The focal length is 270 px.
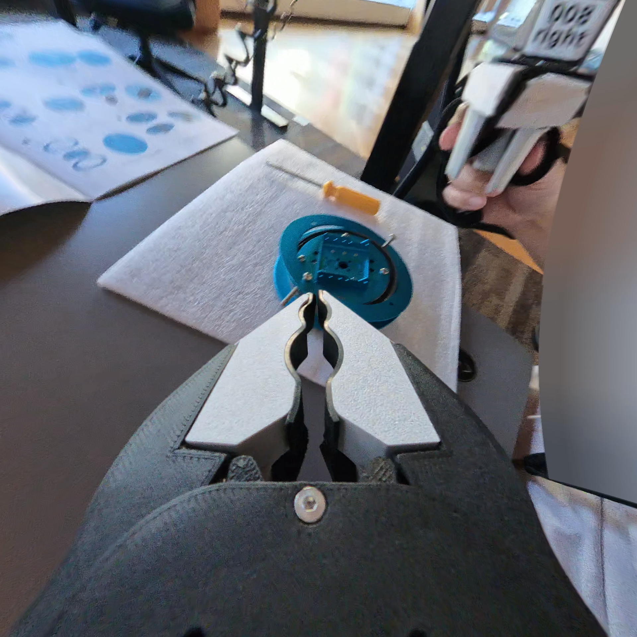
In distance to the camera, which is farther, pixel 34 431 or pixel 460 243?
pixel 460 243

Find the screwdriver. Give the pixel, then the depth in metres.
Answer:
[351,198], 0.316 metres

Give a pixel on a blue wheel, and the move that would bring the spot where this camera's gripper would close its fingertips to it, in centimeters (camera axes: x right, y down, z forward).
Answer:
(344, 272), offset (2.2, -2.3, 6.5)

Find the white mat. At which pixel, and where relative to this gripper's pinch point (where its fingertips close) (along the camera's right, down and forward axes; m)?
[213,248], offset (-0.091, -0.047, 0.082)

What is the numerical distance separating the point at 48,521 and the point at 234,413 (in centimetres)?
13.7

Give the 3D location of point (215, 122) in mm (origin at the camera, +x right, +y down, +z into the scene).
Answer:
(-136, -258, 353)

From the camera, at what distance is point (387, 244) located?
0.250 meters

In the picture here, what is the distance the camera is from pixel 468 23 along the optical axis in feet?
1.418

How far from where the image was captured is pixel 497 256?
5.486ft

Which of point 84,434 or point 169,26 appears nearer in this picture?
point 84,434

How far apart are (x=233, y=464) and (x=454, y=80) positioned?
2.875 feet

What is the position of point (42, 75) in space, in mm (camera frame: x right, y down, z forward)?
(-313, -276, 303)

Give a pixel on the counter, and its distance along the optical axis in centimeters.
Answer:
(69, 310), 17.9 centimeters

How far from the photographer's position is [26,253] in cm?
19.3

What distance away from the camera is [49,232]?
0.207 meters

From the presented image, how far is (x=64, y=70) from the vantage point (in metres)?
0.320

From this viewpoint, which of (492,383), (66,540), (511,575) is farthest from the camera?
(492,383)

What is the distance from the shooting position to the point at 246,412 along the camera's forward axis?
0.237 ft

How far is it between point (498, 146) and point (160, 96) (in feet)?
1.332

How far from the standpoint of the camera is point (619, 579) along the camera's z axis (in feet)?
0.546

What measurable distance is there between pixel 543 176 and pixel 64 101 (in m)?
0.473
